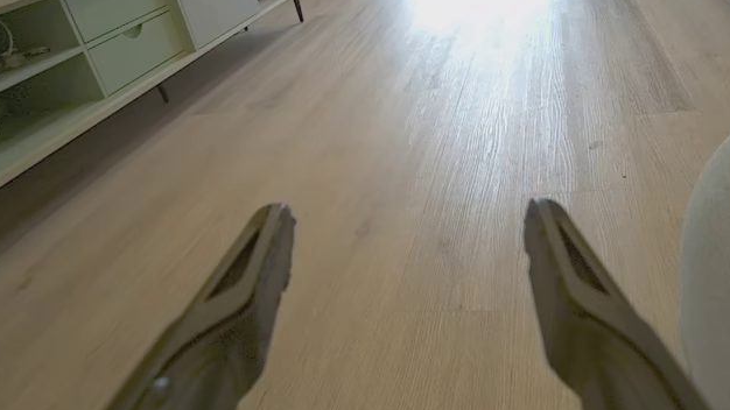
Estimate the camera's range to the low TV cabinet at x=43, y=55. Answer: 147.5 cm.
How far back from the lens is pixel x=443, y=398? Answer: 73.5 cm.
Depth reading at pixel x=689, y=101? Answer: 116.8 cm.
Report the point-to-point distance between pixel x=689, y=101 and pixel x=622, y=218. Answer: 43.2 cm.
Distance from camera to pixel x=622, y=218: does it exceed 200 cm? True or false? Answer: False.
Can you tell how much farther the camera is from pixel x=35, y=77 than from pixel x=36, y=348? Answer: 53.8 cm.
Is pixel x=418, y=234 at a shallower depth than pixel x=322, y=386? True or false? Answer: False.
